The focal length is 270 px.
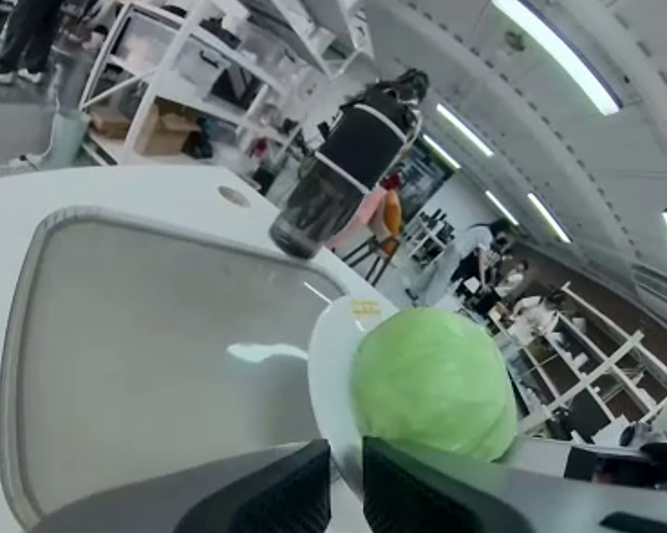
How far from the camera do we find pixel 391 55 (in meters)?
4.27

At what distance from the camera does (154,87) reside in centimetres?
116.7

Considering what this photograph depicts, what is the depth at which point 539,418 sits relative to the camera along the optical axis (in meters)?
2.60

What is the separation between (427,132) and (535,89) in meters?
2.94

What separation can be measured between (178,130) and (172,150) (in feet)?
0.51

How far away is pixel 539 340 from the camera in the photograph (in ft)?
12.34

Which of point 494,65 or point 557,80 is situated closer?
point 557,80

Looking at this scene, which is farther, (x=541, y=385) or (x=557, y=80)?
(x=541, y=385)

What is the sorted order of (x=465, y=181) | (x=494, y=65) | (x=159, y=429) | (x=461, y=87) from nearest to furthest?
(x=159, y=429)
(x=494, y=65)
(x=461, y=87)
(x=465, y=181)

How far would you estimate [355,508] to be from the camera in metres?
0.15

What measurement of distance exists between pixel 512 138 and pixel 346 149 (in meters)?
4.82

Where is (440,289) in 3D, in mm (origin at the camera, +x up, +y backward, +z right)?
(-283, -3315, 1356)

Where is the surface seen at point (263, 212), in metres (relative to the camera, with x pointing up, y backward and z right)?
(0.092, -0.456, -0.118)

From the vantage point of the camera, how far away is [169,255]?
23.4 centimetres

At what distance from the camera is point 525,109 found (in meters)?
2.76

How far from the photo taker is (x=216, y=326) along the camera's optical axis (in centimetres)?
20.7

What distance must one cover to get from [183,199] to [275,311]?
0.649 feet

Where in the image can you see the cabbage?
(434,385)
